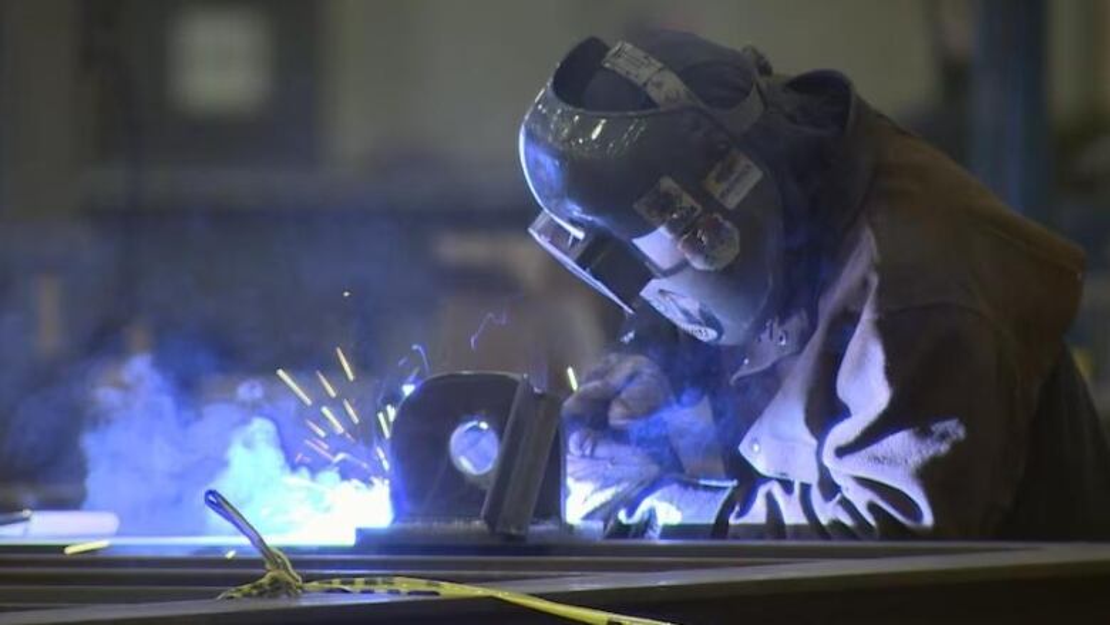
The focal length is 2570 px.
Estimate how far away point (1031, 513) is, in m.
2.289
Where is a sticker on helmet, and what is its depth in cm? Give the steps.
Pixel: (648, 76)
Edges: (611, 50), (693, 101)
Size in the image = √((693 - 611)² + (101 - 50)²) = 97 px
Physical size ≈ 8.6 cm
Distance from the camera = focal length × physical size / size in the image = 2570 × 8.6 / 97 = 227.9 cm
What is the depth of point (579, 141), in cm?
224.6
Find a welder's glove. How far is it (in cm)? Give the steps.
Pixel: (619, 392)
Edges: (562, 413), (665, 376)
Size in the image = √((665 - 562)² + (413 - 376)²) = 109 px
Physical size ≈ 10.4 cm
Distance from the camera = focal length × physical size / size in the image = 2570 × 10.4 / 109 = 245.2 cm
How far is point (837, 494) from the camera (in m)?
2.226
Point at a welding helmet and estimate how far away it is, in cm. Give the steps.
Pixel: (659, 190)
Edges: (568, 56), (753, 332)
Size in the image = √((753 - 568)² + (332 - 56)²) = 332 px
Physical size ≈ 29.5 cm
Distance from the camera = focal length × physical size / size in the image = 2570 × 29.5 / 332 = 228.4 cm
